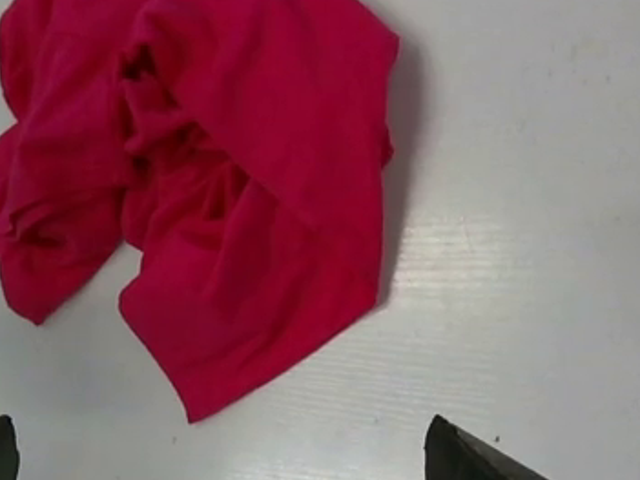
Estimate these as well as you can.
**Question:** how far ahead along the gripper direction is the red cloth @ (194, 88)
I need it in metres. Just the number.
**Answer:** 0.307

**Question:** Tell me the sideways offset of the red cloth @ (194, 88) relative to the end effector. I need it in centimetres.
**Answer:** left: 2.6

